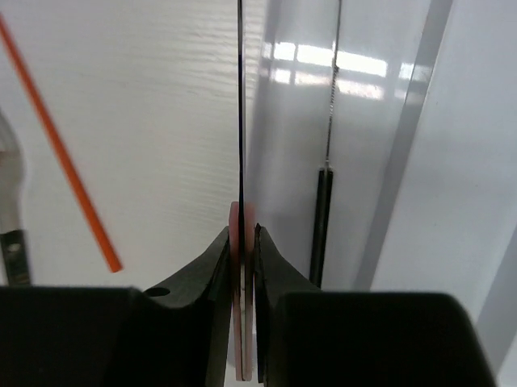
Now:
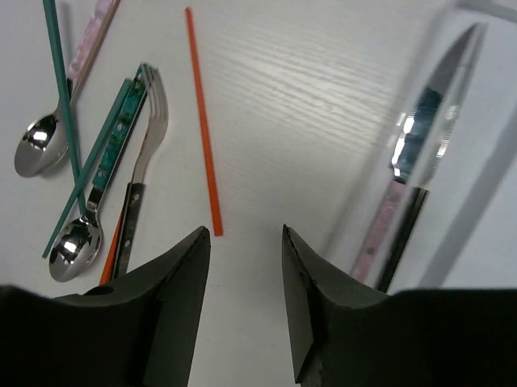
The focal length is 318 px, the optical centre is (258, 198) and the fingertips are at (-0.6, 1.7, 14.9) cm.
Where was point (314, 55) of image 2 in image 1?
[158, 31]
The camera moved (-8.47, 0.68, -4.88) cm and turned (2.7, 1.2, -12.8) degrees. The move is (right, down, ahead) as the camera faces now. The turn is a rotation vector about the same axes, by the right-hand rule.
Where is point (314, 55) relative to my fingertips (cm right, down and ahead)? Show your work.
In image 1: (158, 31)
Lens distortion: small
With the camera's turn undone = (158, 31) rotated by (-2.7, -1.2, 12.8) degrees = (190, 31)
Parallax in x = 190 - 314 = -124 px
Pixels from centre = 190 - 258 = -68 px
Depth = (focal length * move right - pixels from centre * move ahead) / parallax = (318 * (-8.47) - (-68) * (-4.88)) / (-124) = (-2693.46 - 331.84) / (-124) = -3025.3 / (-124) = 24.4 cm
Right of the camera = (x - centre x) * depth / focal length = (314 - 258) * 24.4 / 318 = 4.3 cm
Down from the camera = (y - centre y) * depth / focal length = (55 - 198) * 24.4 / 318 = -11.0 cm
Offset = (right, down, depth) - fingertips = (4.3, -11.0, 24.4) - (-0.6, 1.7, 14.9) = (4.9, -12.7, 9.5) cm
Between the fingers? no
